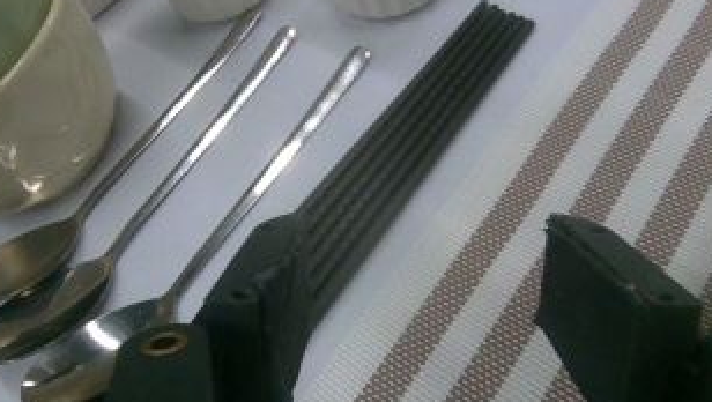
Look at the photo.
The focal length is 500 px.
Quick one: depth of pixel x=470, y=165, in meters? approx. 0.186 meters
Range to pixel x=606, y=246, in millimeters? approx. 83 millimeters
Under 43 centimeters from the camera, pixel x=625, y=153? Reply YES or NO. YES
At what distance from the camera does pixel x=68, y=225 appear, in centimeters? approx. 21.9 centimeters
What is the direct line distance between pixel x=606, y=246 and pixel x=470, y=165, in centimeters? approx. 10.5 centimeters
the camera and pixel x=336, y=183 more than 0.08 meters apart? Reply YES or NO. YES
